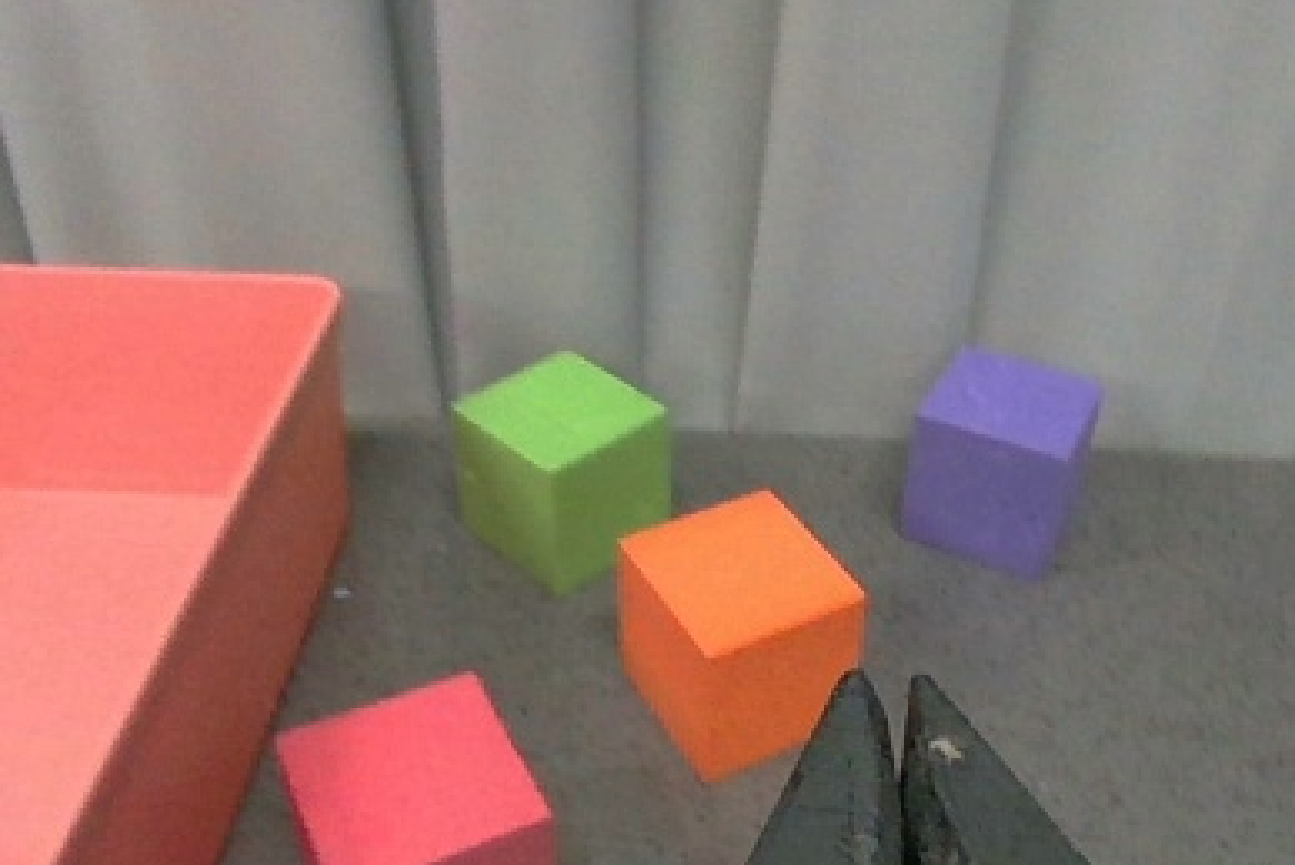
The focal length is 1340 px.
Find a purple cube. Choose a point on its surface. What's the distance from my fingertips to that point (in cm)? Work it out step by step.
Where the fingertips would meet: pixel (881, 723), depth ≈ 10.2 cm
Purple cube: pixel (1002, 429), depth ≈ 51.2 cm
Forward = object depth − fingertip depth = 51.2 − 10.2 = 41.0 cm
Right of the fingertips ≈ 8.8 cm
Down from the fingertips ≈ -3.8 cm
Total distance = √(forward² + right² + down²) = √(41.0² + 8.8² + (-3.8)²) = 42.1 cm
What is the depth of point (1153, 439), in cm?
61.5
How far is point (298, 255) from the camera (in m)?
0.56
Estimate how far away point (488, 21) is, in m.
0.48
